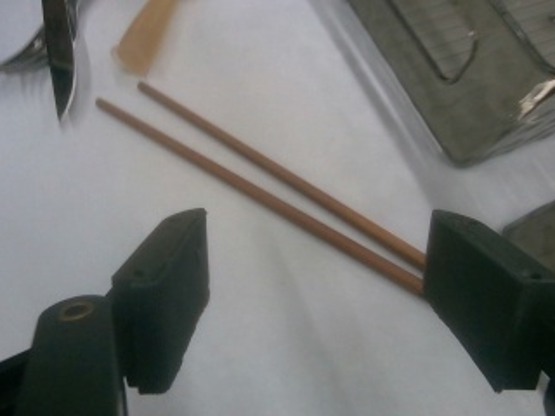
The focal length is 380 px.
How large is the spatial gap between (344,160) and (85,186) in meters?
0.13

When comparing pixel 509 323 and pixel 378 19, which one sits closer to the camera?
pixel 509 323

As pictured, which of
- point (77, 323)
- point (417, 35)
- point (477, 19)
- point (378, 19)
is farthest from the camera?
point (378, 19)

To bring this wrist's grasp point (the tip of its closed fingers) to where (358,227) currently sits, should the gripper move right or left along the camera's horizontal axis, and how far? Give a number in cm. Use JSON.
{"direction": "right", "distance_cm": 3.0}

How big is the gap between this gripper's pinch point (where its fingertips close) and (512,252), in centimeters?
5.2

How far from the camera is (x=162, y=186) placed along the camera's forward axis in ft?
0.63

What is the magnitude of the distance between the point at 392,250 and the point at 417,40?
0.11 metres

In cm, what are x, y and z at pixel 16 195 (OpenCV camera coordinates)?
(-12.8, -0.6, 18.4)

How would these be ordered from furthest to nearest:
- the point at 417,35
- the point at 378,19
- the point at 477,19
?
1. the point at 378,19
2. the point at 417,35
3. the point at 477,19

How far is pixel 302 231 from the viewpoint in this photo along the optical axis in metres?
0.19

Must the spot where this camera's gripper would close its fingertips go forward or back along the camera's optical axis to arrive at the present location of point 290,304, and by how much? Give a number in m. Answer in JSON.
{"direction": "forward", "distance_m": 0.061}

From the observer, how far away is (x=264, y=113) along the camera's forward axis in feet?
0.69

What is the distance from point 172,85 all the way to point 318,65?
8.7cm

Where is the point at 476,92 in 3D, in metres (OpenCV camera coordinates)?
(0.091, -0.053, 0.171)

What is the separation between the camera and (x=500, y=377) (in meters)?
0.07

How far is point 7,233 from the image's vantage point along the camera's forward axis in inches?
6.97

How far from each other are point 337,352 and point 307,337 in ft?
0.05

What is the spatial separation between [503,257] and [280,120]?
0.509ft

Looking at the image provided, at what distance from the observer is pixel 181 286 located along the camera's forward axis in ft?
0.26

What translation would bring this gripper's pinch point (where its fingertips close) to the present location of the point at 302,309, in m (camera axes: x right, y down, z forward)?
(0.001, 0.038, 0.061)

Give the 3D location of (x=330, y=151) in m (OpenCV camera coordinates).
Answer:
(0.029, -0.031, 0.205)

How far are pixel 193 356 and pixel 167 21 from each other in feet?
0.63

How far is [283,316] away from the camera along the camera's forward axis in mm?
171

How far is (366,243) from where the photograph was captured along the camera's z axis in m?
0.19

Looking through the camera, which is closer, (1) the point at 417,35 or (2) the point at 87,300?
(2) the point at 87,300

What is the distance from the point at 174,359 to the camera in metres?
0.07

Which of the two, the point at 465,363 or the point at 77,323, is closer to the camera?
the point at 77,323
